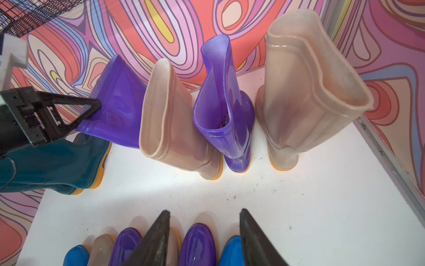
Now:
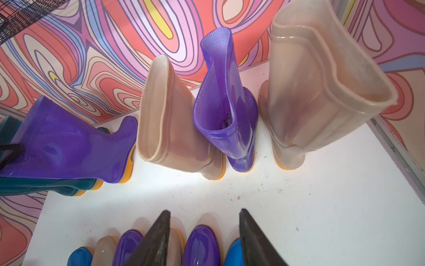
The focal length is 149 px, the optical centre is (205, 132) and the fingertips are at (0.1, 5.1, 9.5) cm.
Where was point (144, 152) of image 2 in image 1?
[146, 149]
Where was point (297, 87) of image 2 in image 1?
[290, 92]
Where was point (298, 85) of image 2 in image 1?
[291, 90]
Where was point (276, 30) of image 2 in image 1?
[271, 39]
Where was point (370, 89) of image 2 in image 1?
[351, 94]
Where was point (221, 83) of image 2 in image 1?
[220, 86]
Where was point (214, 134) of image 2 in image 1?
[212, 133]
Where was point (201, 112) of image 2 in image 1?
[200, 112]
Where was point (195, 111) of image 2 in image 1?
[195, 111]
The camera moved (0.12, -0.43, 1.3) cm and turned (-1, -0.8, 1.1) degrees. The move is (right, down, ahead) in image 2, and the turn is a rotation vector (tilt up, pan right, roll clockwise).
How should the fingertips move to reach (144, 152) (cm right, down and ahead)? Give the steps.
In image 1: (146, 149)
Lens distortion: small
Corrected for the turn = (146, 149) rotated by (1, 0.8, -1.1) degrees = (149, 147)
Parallax in x = 149 − 144 = 5 px, too small to triangulate
Estimated depth ≈ 18.2 cm
Right of the camera ≈ -7.4 cm
Down from the camera ≈ 2.2 cm
From the fingertips = (right, down, depth) − fingertips = (-7.4, 2.2, 18.2) − (0.1, 5.1, 9.5) = (-7.5, -2.9, 8.7) cm
Between the fingers? no
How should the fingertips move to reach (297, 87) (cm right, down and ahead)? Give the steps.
In image 1: (290, 92)
Lens distortion: small
Corrected for the turn = (290, 92) rotated by (1, 0.8, -1.1) degrees = (292, 87)
Parallax in x = 292 − 297 = -5 px, too small to triangulate
Estimated depth ≈ 20.3 cm
Right of the camera ≈ 12.7 cm
Down from the camera ≈ -5.7 cm
From the fingertips = (right, down, depth) − fingertips = (12.7, -5.7, 20.3) − (0.1, 5.1, 9.5) = (12.6, -10.8, 10.8) cm
Between the fingers? no
